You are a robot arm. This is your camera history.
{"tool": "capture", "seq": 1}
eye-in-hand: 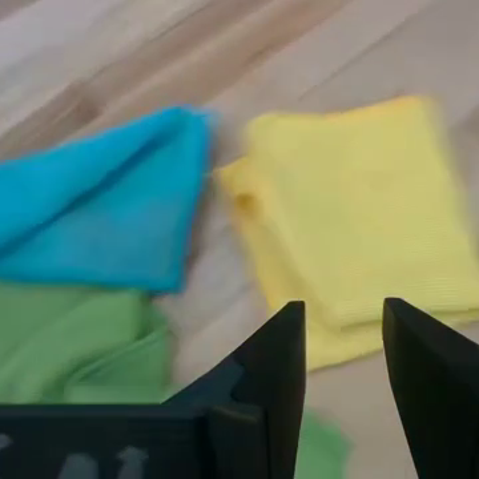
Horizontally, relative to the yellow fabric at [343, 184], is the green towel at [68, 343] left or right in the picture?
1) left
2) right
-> 1)
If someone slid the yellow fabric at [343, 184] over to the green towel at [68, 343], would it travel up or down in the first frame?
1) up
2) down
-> 2)
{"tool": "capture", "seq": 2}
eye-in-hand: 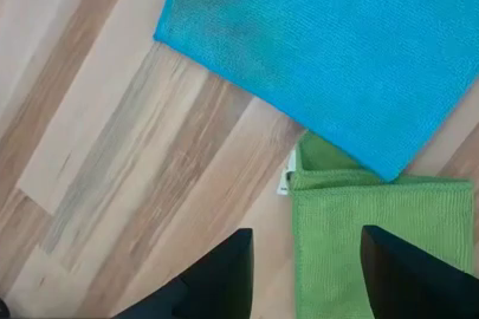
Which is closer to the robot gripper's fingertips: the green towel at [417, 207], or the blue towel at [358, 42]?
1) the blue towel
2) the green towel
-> 2)
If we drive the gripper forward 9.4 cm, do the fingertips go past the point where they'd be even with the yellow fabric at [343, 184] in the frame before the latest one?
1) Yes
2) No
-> 2)
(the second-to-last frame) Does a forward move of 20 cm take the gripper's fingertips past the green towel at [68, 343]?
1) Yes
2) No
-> 1)
